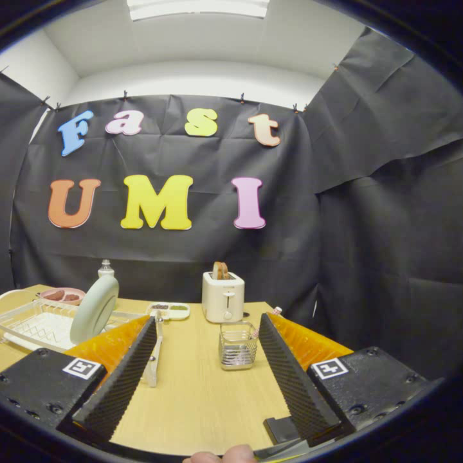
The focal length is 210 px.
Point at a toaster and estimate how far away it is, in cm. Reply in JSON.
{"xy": [224, 296], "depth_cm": 62.3}
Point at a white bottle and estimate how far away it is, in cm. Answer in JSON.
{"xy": [105, 269], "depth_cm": 66.5}
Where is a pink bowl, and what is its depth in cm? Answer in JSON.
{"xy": [69, 296], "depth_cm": 66.3}
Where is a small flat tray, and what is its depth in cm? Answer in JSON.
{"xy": [170, 311], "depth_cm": 68.2}
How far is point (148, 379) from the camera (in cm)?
26.2
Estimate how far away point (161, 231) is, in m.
0.945
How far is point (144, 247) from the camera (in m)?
0.924
